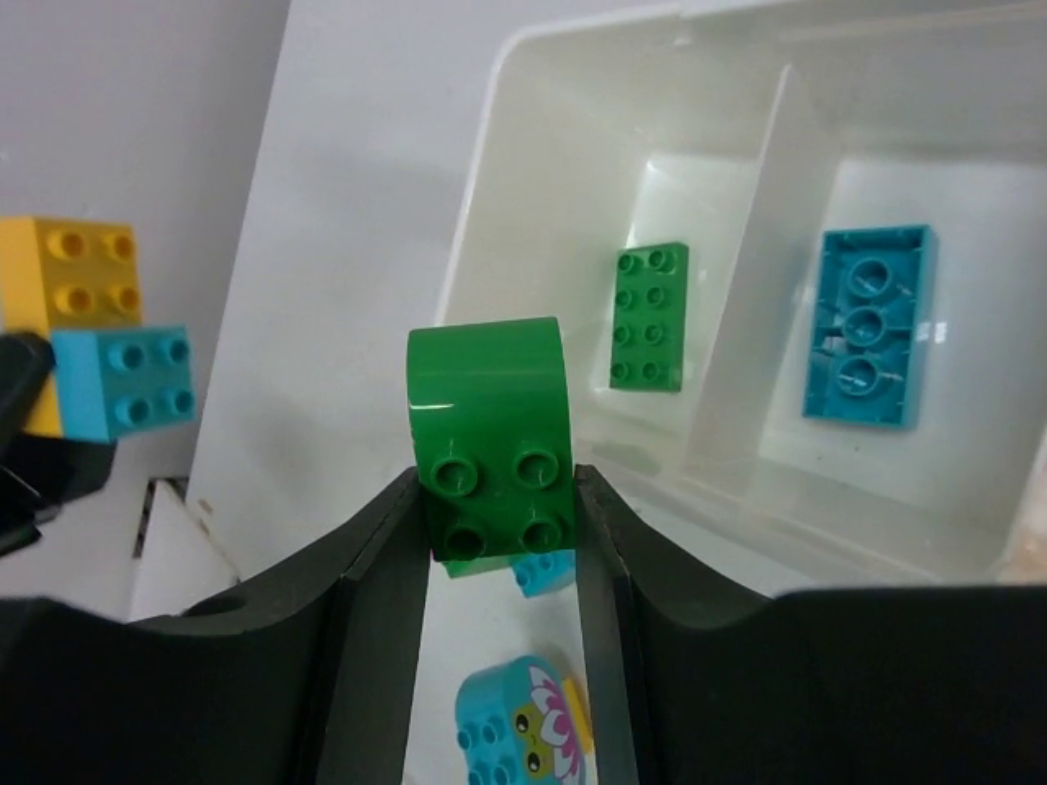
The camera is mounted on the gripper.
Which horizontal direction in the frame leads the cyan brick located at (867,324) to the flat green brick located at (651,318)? Left.
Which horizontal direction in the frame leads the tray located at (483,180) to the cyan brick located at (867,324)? Right.
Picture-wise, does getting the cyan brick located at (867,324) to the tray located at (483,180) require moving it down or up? Up.
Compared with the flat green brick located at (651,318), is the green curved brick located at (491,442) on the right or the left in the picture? Left.
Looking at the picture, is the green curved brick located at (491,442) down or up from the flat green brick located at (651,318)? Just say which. Down.
